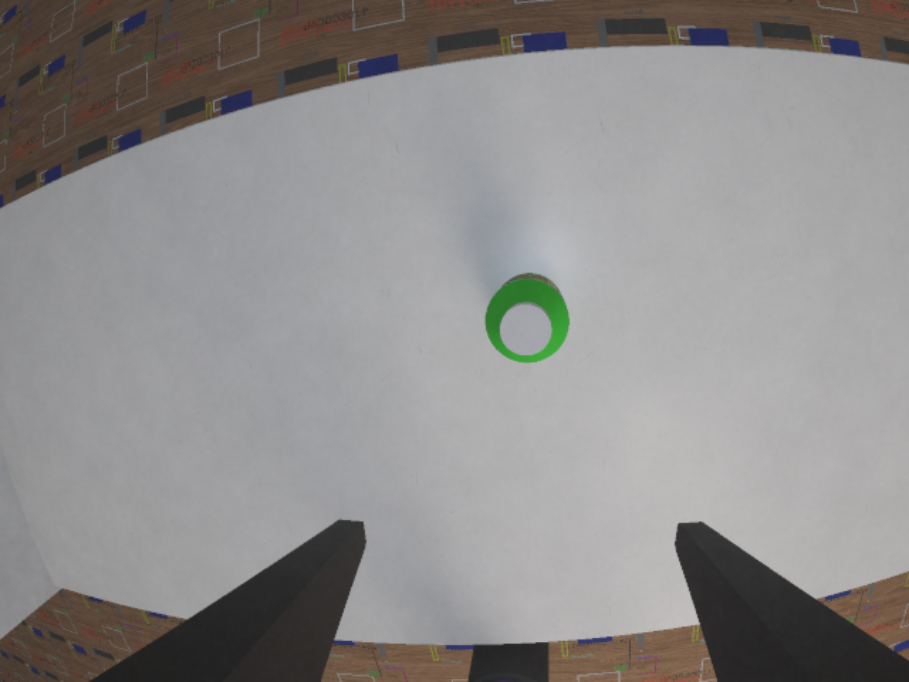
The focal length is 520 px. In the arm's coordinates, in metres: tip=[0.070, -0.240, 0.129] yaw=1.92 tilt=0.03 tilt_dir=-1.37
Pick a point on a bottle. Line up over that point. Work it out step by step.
Bottle: pixel (527, 318)
Spot straight below the gripper: (534, 338)
Offset right in the image ~ -0.004 m
Offset up in the image ~ 0.011 m
Image right, in the arm's axes = (cos(yaw), sin(yaw)) = (cos(1.92), sin(1.92)) = (-0.342, 0.940)
Image up, in the arm's axes = (-sin(yaw), cos(yaw)) = (-0.940, -0.342)
Move = offset right * image right + offset up * image up = -0.004 * (-0.342, 0.940) + 0.011 * (-0.940, -0.342) = (-0.009, -0.008) m
Target = tip + move = (0.070, -0.240) + (-0.009, -0.008) = (0.061, -0.248) m
Distance to move = sqrt((-0.009)**2 + (-0.008)**2) = 0.012 m
Lined up to begin with (within 0.02 m)? 0.012 < 0.02, so yes
